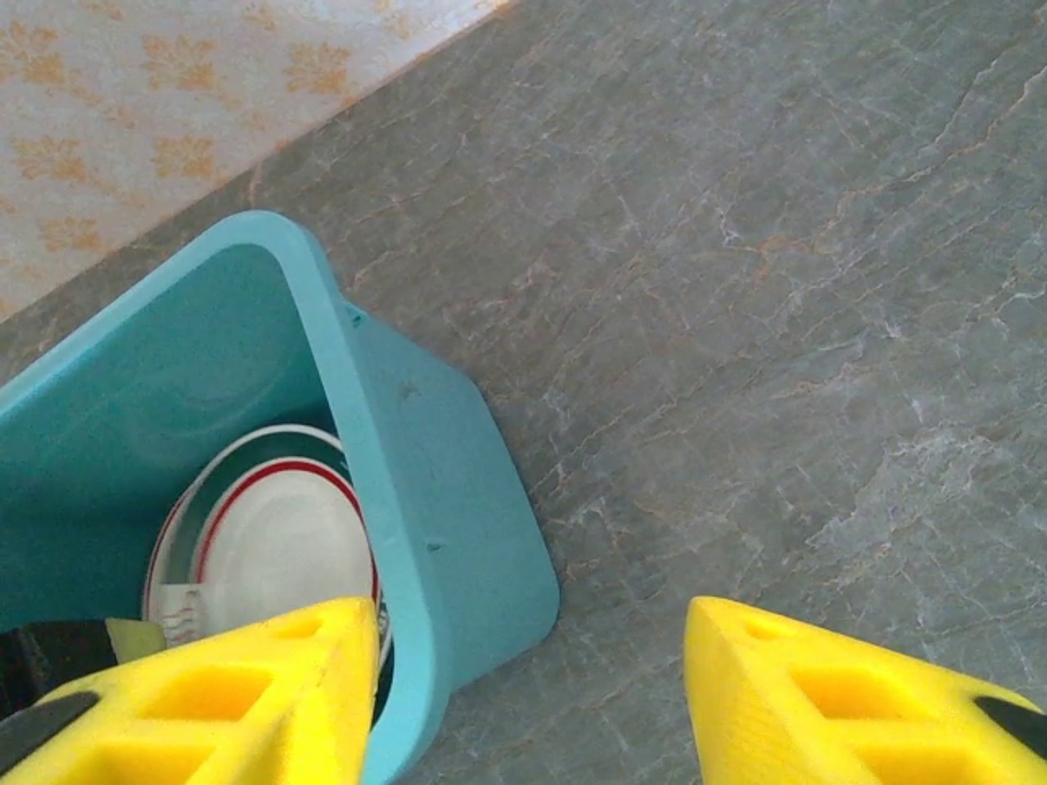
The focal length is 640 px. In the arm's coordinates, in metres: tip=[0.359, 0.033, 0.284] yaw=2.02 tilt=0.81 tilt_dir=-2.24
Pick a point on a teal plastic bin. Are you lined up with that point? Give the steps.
Teal plastic bin: at (238, 339)
Spot straight below the gripper: (746, 574)
Gap right in the image ~ -0.219 m
Gap up in the image ~ 0.116 m
Image right, in the arm's axes = (cos(yaw), sin(yaw)) = (cos(2.02), sin(2.02)) = (-0.434, 0.901)
Image up, in the arm's axes = (-sin(yaw), cos(yaw)) = (-0.901, -0.434)
Move = gap right * image right + gap up * image up = -0.219 * (-0.434, 0.901) + 0.116 * (-0.901, -0.434) = (-0.009, -0.248) m
New position = tip + move = (0.359, 0.033) + (-0.009, -0.248) = (0.350, -0.215) m
Length of the move = sqrt((-0.009)**2 + (-0.248)**2) = 0.248 m
Lined up (within 0.02 m)? 0.248 >= 0.02, so no
